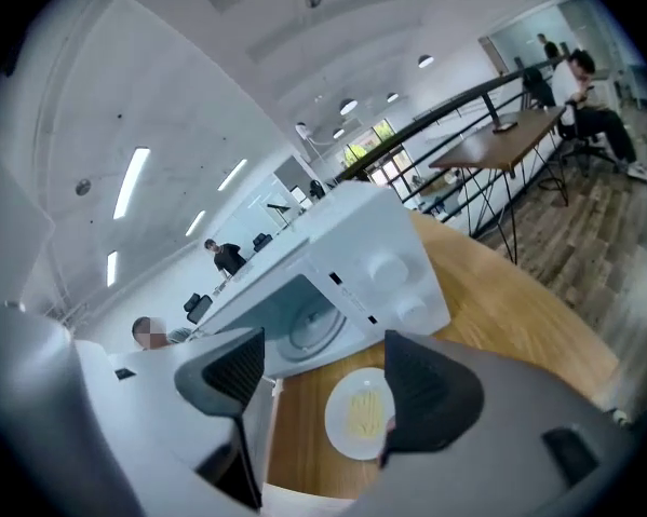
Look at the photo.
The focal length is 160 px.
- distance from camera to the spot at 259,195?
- 470.9 cm from the camera.
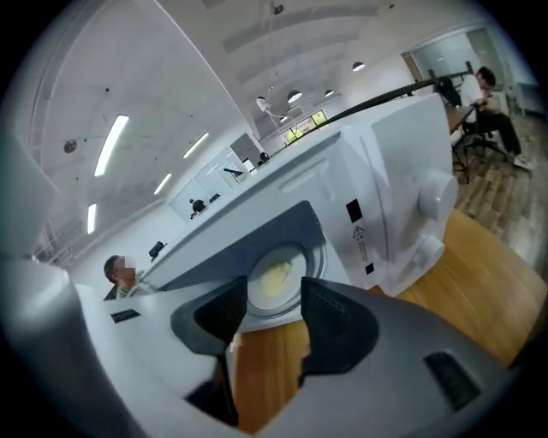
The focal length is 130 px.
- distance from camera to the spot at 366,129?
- 5.8 cm from the camera.
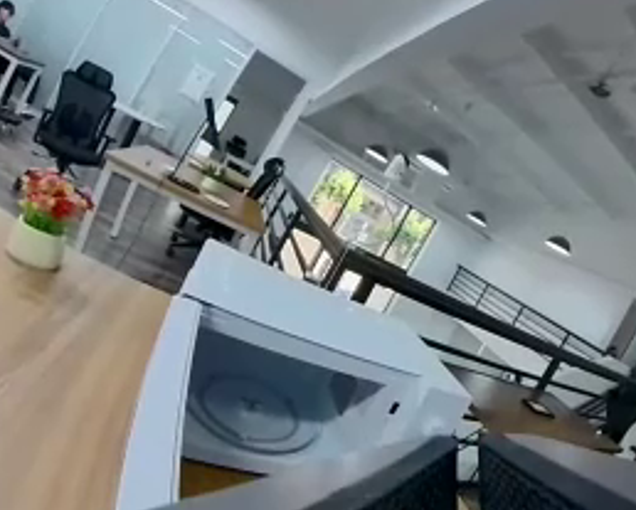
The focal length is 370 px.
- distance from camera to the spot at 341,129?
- 620.3 cm from the camera.
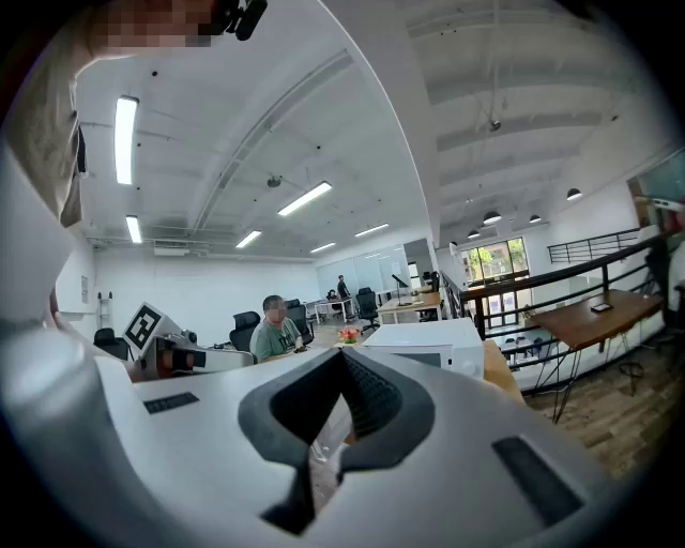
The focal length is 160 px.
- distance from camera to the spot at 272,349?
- 136.6 cm from the camera.
